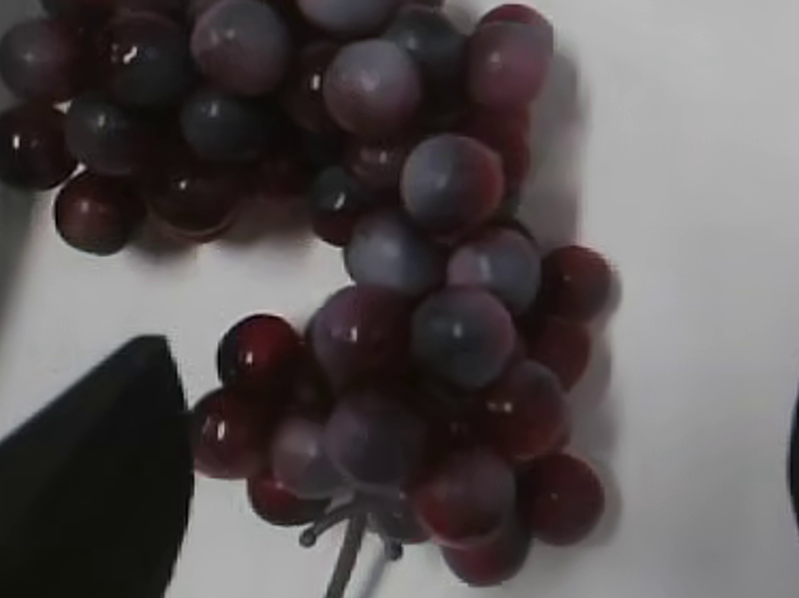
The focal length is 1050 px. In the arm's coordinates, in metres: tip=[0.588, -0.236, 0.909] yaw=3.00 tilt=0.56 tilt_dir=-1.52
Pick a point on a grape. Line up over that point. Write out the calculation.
Grape: at (312, 90)
Going straight down, the gripper lands at: (541, 381)
Offset right in the picture ~ -0.042 m
Offset up in the picture ~ 0.057 m
Picture right, in the arm's axes = (cos(yaw), sin(yaw)) = (cos(3.00), sin(3.00)) = (-0.990, 0.141)
Picture up, in the arm's axes = (-sin(yaw), cos(yaw)) = (-0.141, -0.990)
Move = offset right * picture right + offset up * picture up = -0.042 * (-0.990, 0.141) + 0.057 * (-0.141, -0.990) = (0.034, -0.062) m
Target = tip + move = (0.588, -0.236) + (0.034, -0.062) = (0.622, -0.298) m
Length of the move = sqrt(0.034**2 + (-0.062)**2) = 0.071 m
Already lined up (within 0.02 m)? 0.071 >= 0.02, so no
